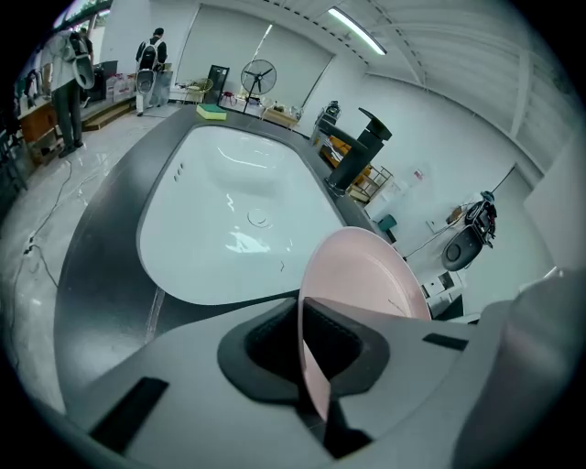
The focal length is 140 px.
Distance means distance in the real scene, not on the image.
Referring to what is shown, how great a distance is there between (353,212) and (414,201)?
8.130 feet

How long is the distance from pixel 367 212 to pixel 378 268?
8.163 feet

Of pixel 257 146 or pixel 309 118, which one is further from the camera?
pixel 309 118

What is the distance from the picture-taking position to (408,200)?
193.2cm

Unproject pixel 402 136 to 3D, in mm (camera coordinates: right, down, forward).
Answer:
(2061, -1795, 1898)

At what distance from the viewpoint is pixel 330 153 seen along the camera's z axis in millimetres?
2719

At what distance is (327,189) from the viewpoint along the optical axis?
0.304 m

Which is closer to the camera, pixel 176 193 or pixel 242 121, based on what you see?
pixel 176 193

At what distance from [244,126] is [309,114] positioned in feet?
13.398

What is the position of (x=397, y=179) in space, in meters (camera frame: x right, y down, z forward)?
(1.688, -0.835, 1.849)

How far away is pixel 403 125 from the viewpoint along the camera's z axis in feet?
6.011

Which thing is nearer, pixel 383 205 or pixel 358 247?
pixel 358 247

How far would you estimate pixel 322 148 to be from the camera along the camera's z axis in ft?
9.625

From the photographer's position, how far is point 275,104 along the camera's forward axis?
2633 mm

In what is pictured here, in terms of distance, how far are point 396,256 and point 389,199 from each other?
234.4 centimetres

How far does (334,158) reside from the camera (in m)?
2.621

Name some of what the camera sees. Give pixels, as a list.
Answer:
- sink (241,241)

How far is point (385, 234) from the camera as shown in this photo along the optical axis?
222.5cm
